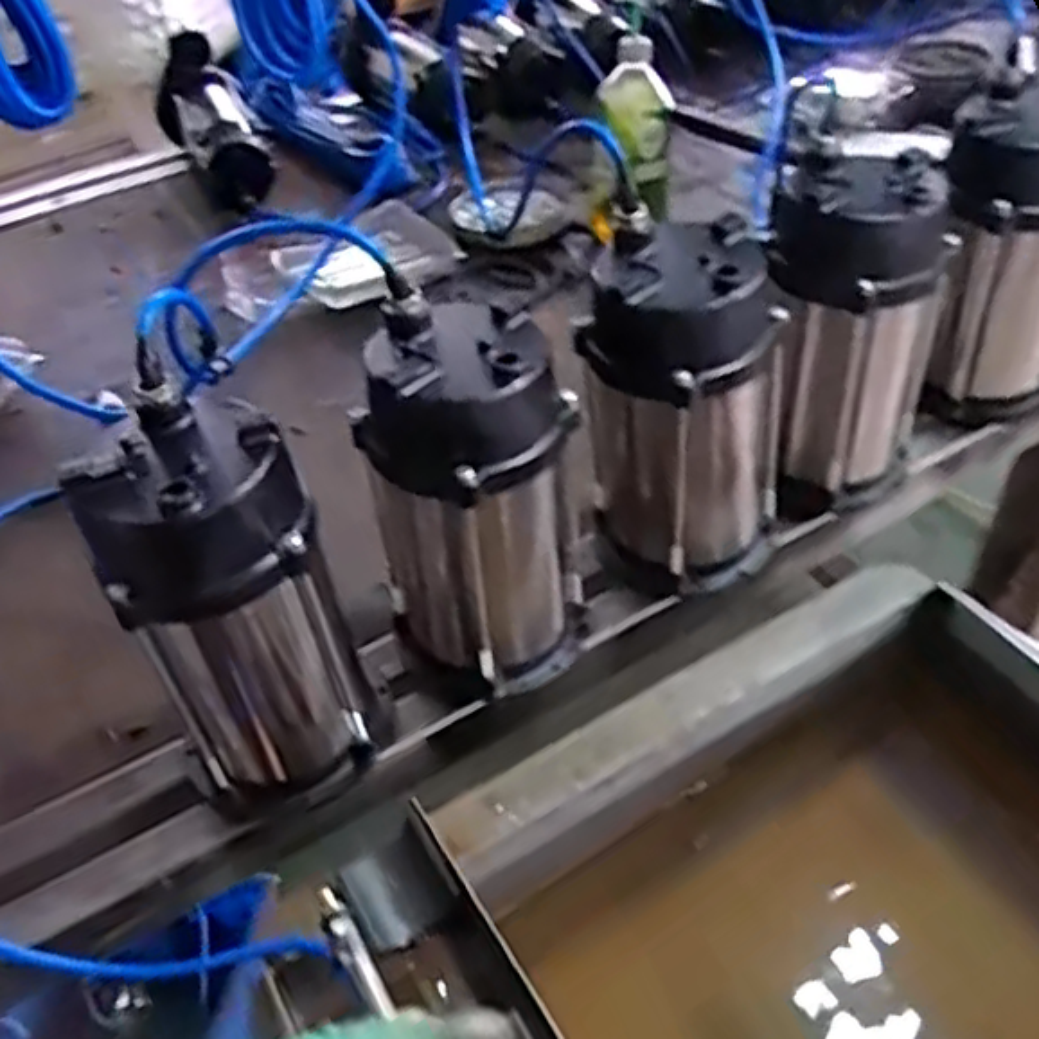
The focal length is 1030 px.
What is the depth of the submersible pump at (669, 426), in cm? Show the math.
Opposite edges: (681, 222), (681, 592)
Real size ≈ 26.2 cm
Size in pixels = 592 - 222 = 370 px
Depth = focal length * real size / size in pixels = 1030 * 26.2 / 370 = 72.9 cm
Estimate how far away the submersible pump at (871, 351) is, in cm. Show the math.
Opposite edges: (821, 139), (833, 509)
Real size ≈ 28.2 cm
Size in pixels = sqrt((833 - 821)^2 + (509 - 139)^2) = 370 px
Depth = focal length * real size / size in pixels = 1030 * 28.2 / 370 = 78.5 cm
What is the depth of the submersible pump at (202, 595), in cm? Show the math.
Opposite edges: (140, 393), (318, 784)
Real size ≈ 26.3 cm
Size in pixels = sqrt((318 - 140)^2 + (784 - 393)^2) = 430 px
Depth = focal length * real size / size in pixels = 1030 * 26.3 / 430 = 63.0 cm
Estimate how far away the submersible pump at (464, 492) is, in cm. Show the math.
Opposite edges: (485, 304), (493, 693)
Real size ≈ 25.8 cm
Size in pixels = sqrt((493 - 485)^2 + (693 - 304)^2) = 389 px
Depth = focal length * real size / size in pixels = 1030 * 25.8 / 389 = 68.3 cm
